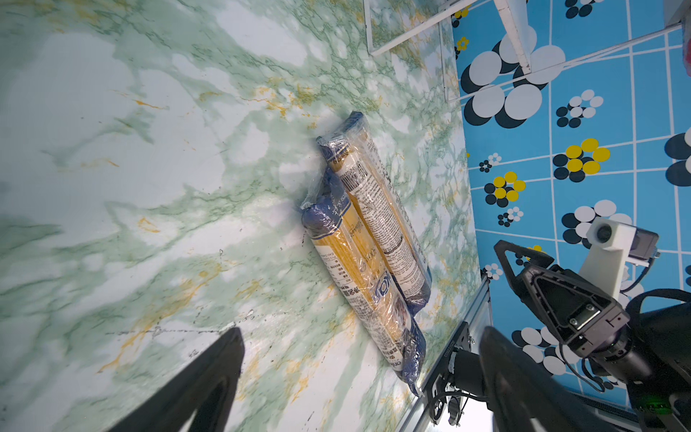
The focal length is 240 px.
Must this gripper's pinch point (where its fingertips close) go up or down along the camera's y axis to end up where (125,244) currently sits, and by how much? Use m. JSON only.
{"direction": "up", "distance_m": 0.026}

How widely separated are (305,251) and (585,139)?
65.8cm

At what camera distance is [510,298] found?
69.6 centimetres

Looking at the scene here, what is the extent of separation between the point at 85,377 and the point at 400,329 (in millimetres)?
262

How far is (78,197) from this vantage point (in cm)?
13.0

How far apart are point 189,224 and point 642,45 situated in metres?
0.789

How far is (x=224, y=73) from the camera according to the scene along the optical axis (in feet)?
0.625

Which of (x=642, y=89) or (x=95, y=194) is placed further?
(x=642, y=89)

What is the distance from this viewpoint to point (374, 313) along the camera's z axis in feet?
0.872

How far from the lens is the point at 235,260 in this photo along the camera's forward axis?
18.9 cm

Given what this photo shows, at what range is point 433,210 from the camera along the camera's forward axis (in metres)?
0.472

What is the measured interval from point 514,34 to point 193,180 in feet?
1.341

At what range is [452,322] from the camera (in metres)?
0.508

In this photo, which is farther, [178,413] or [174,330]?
[174,330]

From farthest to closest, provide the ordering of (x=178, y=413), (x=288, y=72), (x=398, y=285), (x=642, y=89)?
(x=642, y=89)
(x=398, y=285)
(x=288, y=72)
(x=178, y=413)

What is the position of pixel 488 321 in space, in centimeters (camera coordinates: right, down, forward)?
(37.2, 32.9, 70.3)

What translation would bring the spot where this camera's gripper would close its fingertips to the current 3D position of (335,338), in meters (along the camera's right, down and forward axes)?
(-0.026, 0.089, 0.167)

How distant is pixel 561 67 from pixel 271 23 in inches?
25.14

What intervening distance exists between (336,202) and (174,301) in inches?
5.24

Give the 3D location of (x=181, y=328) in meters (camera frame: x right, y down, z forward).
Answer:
(-0.119, 0.080, 0.160)

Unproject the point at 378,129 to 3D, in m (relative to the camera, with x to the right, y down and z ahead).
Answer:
(0.026, -0.094, 0.346)

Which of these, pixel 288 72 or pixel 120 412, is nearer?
pixel 120 412

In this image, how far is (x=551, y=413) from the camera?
0.197 ft

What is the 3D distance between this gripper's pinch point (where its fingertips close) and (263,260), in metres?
0.139

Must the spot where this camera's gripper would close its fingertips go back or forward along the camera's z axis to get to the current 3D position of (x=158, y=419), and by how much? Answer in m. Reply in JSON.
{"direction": "back", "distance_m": 0.035}

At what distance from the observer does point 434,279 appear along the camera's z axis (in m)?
0.454

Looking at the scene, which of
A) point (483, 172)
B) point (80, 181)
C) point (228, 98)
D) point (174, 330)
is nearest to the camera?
point (80, 181)
